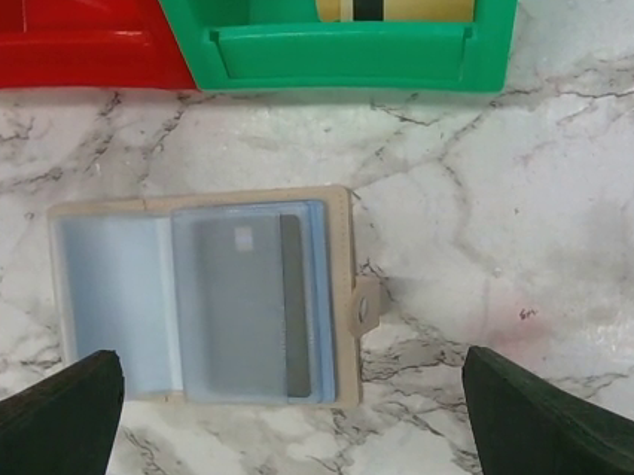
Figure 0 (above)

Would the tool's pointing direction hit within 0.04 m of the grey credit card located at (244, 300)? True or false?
False

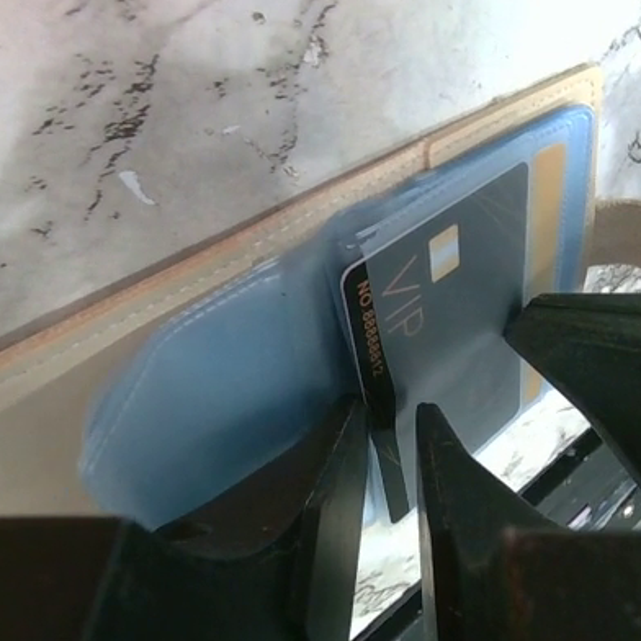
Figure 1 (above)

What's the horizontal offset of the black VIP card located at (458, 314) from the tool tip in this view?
Should be 0.017 m right.

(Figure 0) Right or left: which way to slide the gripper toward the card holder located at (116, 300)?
Hmm, left.

